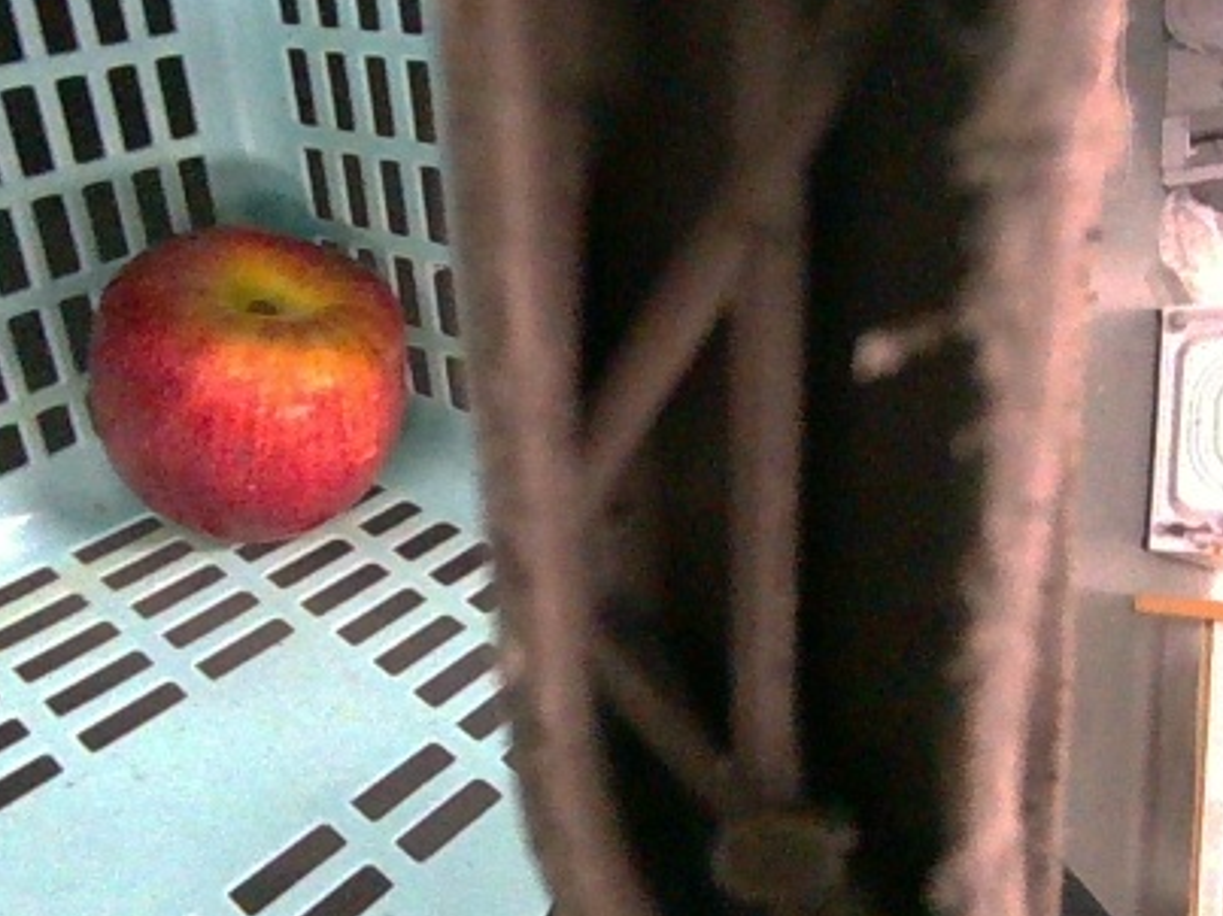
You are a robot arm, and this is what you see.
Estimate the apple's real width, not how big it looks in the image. 73 mm
